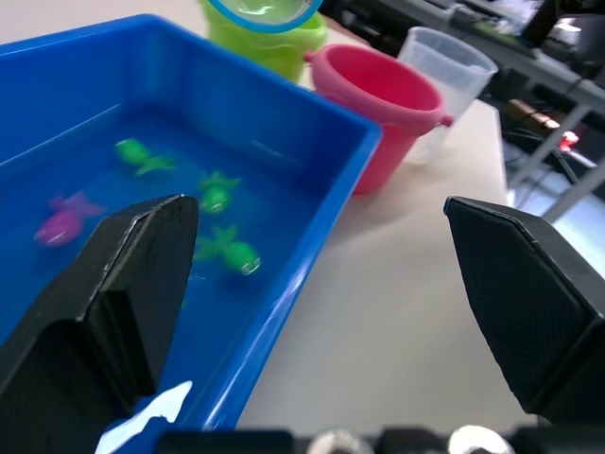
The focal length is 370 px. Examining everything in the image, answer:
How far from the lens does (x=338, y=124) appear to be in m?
0.253

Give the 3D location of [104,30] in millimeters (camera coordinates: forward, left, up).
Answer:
(222, 119, 117)

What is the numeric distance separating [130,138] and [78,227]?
0.291 ft

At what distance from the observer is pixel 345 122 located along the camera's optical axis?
0.823ft

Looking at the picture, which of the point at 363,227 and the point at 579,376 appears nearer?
the point at 579,376

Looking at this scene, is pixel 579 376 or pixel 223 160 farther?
pixel 223 160

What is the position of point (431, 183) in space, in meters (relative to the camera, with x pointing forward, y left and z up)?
(0.388, -0.136, 0.043)

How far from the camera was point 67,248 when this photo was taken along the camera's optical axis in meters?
0.182

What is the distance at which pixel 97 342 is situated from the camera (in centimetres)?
5.5

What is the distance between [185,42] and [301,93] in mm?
86

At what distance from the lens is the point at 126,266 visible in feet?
0.196

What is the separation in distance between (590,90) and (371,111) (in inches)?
36.89

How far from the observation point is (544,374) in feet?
0.209

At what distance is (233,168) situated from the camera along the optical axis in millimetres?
268

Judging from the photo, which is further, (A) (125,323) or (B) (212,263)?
(B) (212,263)

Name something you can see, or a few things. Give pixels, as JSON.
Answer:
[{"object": "clear cup", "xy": [444, 79]}]

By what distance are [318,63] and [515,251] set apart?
23.0cm

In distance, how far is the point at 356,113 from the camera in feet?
0.828
